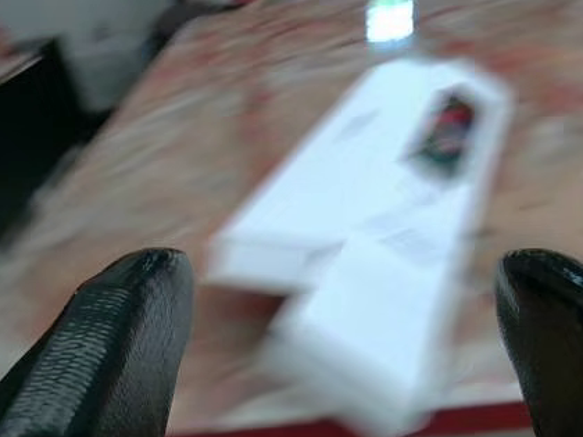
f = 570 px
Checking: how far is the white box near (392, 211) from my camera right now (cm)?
That's 28.3cm.
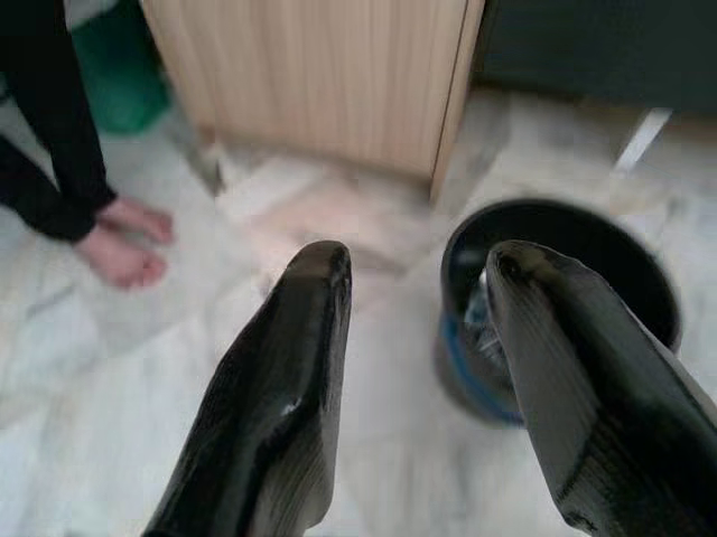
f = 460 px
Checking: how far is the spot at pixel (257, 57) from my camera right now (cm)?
That's 80.2cm.
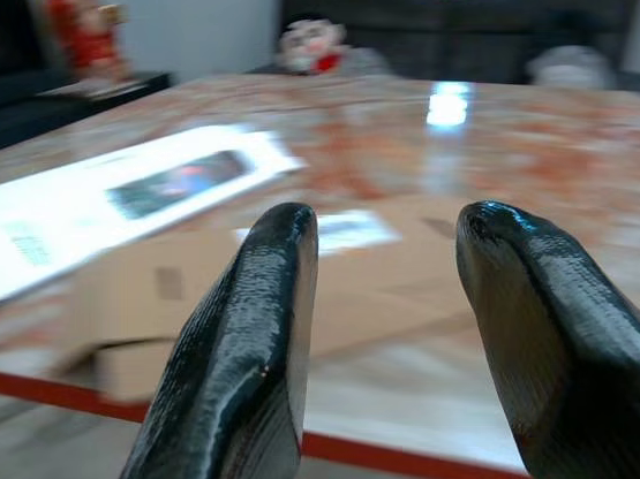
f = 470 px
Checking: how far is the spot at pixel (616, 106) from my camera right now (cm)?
That's 82.4cm.
